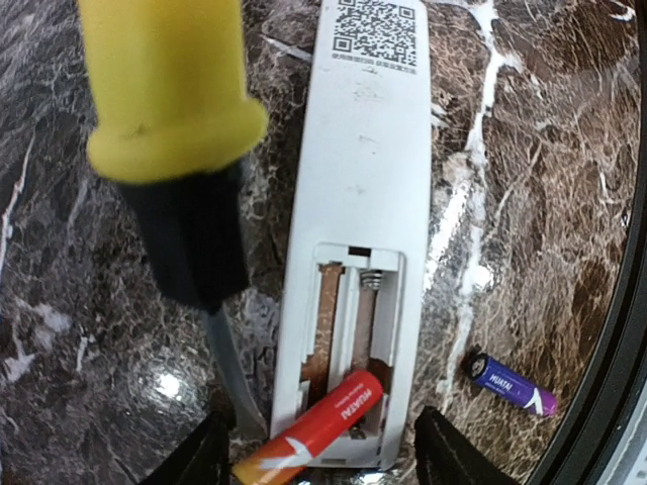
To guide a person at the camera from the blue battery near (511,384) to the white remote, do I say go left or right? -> left
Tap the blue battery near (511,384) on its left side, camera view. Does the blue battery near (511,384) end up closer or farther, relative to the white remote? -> farther
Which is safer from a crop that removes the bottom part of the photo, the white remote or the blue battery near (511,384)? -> the white remote
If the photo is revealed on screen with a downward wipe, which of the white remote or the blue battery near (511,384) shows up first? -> the white remote
